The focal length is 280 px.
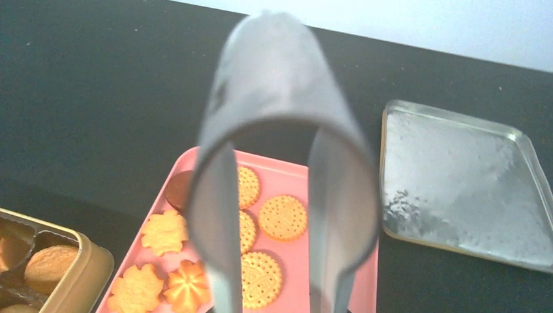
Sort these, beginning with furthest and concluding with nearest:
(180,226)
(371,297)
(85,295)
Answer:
1. (180,226)
2. (371,297)
3. (85,295)

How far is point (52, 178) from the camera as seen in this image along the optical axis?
30.1cm

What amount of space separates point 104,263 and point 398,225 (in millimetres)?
274

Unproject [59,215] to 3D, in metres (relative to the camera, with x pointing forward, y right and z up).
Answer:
(0.278, -0.213, -0.058)

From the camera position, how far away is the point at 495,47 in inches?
18.41

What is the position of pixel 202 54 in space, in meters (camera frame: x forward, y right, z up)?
(0.433, -0.109, 0.158)

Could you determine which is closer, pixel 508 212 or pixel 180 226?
pixel 180 226

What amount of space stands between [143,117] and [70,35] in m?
0.236

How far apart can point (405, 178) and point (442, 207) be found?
4.7 centimetres

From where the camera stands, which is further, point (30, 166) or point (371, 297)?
point (30, 166)

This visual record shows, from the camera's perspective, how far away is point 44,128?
339mm

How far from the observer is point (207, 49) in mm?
440

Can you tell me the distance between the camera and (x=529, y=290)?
258mm

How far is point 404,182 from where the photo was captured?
12.34 inches

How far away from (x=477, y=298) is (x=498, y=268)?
4.2 centimetres

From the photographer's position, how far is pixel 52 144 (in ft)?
1.070

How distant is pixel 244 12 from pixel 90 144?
36.1 centimetres

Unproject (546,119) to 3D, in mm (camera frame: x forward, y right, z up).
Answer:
(387, 379, 53)

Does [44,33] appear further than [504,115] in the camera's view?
Yes

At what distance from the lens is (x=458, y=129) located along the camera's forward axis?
1.189 ft

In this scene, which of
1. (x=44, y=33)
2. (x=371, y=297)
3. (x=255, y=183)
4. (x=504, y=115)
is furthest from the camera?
(x=44, y=33)

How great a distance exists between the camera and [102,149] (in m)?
0.326

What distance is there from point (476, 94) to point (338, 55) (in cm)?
21.0
